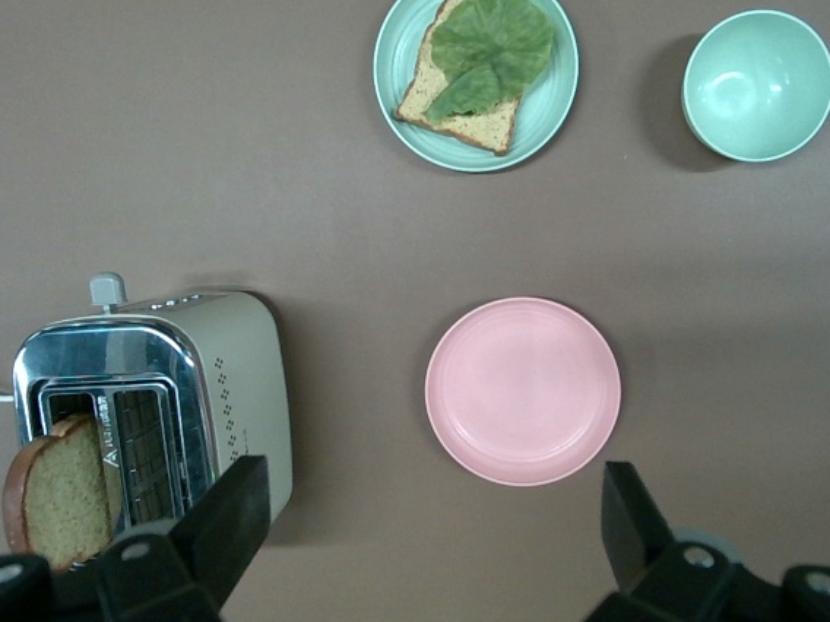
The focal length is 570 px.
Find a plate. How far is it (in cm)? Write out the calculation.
Location: (547, 102)
Endpoints: (374, 67), (577, 67)
Size in the image = 577 - 374 = 203 px
True size ≈ 19.7 cm
Depth = focal length · true size / size in the image = 570 · 19.7 / 203 = 55.3 cm
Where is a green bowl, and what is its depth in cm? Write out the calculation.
Location: (757, 88)
Endpoints: (758, 10), (758, 161)
Size in the image = 161 - 10 = 151 px
True size ≈ 13.4 cm
Depth = focal length · true size / size in the image = 570 · 13.4 / 151 = 50.6 cm
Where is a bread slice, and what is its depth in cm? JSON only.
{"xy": [488, 132], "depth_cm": 54.9}
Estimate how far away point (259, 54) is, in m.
0.57
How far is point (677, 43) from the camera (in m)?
0.56
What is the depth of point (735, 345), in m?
0.59
